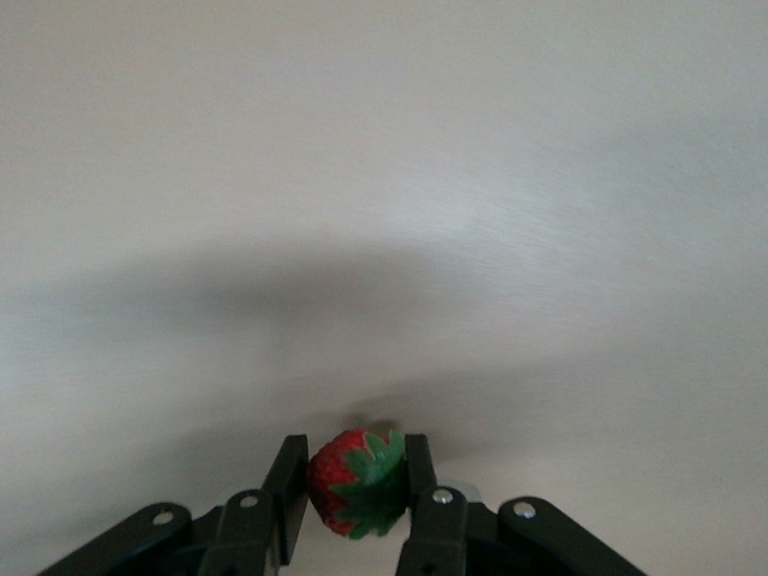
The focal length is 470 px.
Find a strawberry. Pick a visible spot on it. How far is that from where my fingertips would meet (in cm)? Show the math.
Where the fingertips would meet: at (356, 458), depth ≈ 16.4 cm
Strawberry: at (355, 474), depth ≈ 13.8 cm
Forward = object depth - fingertip depth = 13.8 - 16.4 = -2.6 cm
Right of the fingertips ≈ 0.2 cm
Down from the fingertips ≈ -0.5 cm
Straight-line distance = √(forward² + right² + down²) = √((-2.6)² + 0.2² + (-0.5)²) = 2.7 cm
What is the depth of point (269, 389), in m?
0.182
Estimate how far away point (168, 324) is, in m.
0.180
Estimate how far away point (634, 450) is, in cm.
18.4
